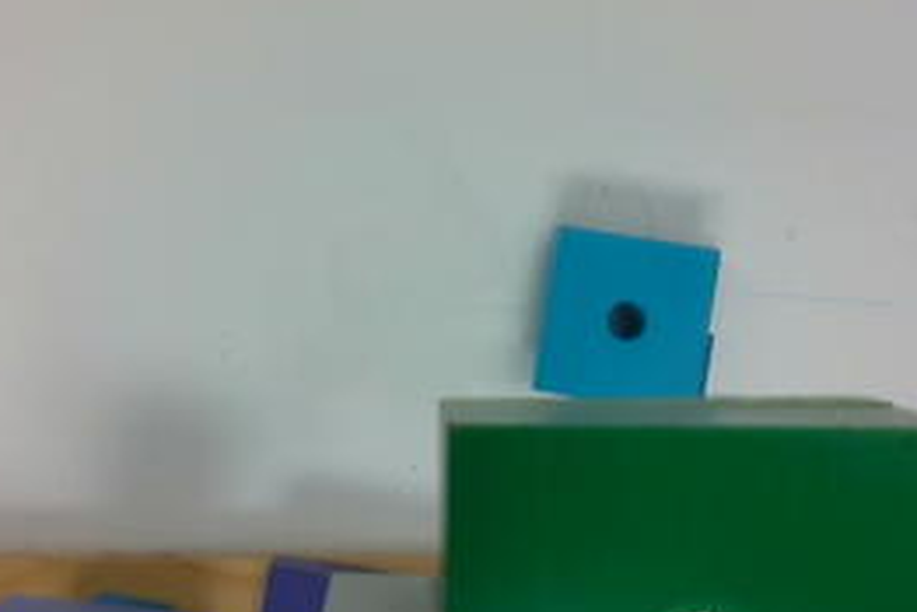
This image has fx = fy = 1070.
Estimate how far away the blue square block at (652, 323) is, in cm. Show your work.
Physical size ≈ 6.7 cm
Opposite edges: (550, 308), (709, 332)
Size in the image = √((709 - 550)² + (332 - 308)²) = 161 px
Depth = focal length × physical size / size in the image = 1070 × 6.7 / 161 = 44.5 cm
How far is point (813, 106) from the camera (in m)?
0.47
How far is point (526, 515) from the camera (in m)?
0.11
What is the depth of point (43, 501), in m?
0.46
